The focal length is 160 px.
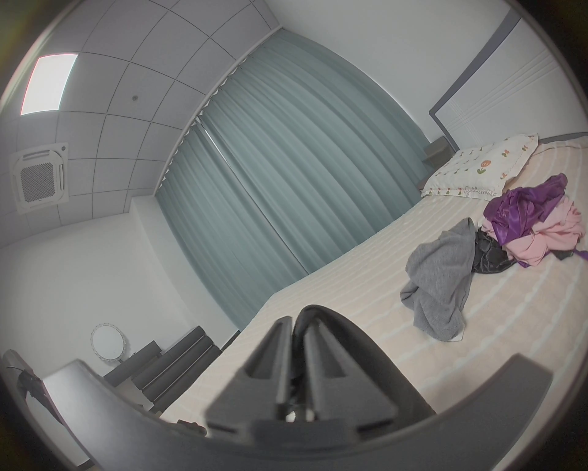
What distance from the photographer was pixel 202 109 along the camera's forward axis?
1.638 m

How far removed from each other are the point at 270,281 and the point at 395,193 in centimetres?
159.2

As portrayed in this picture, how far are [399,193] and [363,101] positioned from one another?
2.993 feet

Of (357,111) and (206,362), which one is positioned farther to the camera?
(206,362)

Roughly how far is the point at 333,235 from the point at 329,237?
0.041 metres

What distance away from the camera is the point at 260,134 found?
4.844 ft

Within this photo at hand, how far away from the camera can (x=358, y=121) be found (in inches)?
46.29

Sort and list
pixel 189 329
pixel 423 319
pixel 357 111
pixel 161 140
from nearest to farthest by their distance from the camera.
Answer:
1. pixel 423 319
2. pixel 357 111
3. pixel 161 140
4. pixel 189 329

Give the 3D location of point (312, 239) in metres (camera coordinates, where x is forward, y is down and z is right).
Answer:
(1.554, 0.038, 0.185)

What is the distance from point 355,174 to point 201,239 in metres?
2.110

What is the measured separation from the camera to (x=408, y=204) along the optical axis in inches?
46.88

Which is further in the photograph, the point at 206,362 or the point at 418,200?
the point at 206,362

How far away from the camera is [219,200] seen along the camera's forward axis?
182.6cm

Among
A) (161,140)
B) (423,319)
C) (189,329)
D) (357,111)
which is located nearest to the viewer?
(423,319)

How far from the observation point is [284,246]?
166.5cm

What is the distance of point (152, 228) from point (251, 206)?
1.855 m

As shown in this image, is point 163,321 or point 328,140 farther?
point 163,321

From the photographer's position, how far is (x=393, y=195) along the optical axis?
1.220m

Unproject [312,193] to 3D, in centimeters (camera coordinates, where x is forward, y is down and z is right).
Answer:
(145.1, -39.9, 18.2)

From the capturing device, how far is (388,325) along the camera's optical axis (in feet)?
1.063

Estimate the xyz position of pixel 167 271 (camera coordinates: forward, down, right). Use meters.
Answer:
(1.914, 0.521, -1.852)

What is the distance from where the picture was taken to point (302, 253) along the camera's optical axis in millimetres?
1617

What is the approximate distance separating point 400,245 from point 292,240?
3.613ft
